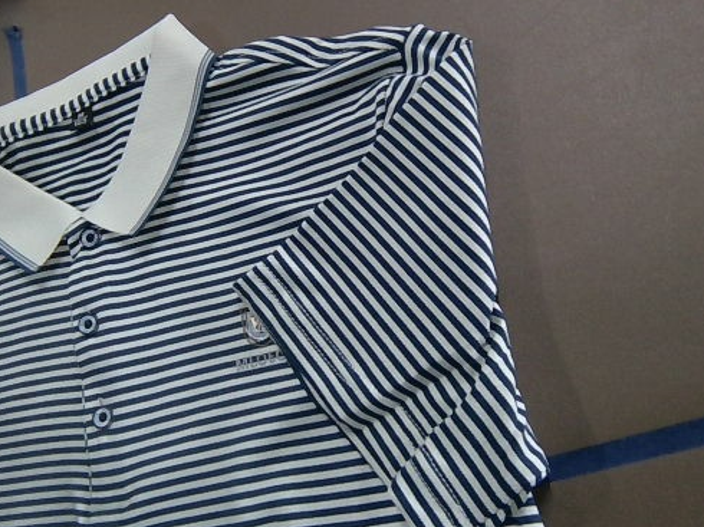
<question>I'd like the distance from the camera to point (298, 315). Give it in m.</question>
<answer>About 0.316 meters.</answer>
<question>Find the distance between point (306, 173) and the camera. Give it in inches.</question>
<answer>About 13.3 inches.</answer>
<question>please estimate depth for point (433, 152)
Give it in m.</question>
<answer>About 0.301 meters.</answer>
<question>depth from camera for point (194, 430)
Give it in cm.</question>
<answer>About 32.5 centimeters.</answer>
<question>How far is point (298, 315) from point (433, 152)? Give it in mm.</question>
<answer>About 99 millimeters.</answer>
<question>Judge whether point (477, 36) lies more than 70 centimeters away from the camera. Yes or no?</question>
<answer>No.</answer>
